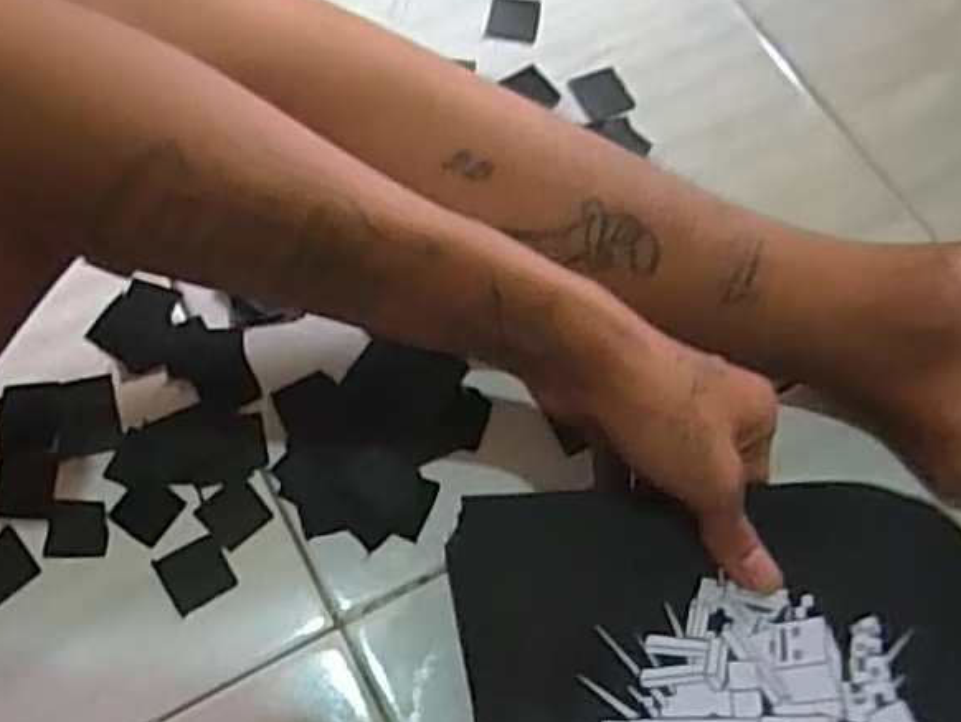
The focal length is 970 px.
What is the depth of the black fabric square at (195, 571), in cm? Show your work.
Edges: (164, 592), (227, 558)
Actual size ≈ 3.7 cm
Size in the image = √((227 − 164)² + (592 − 558)²) = 72 px
Depth = focal length × actual size ÷ size in the image = 970 × 3.7 ÷ 72 = 49.8 cm
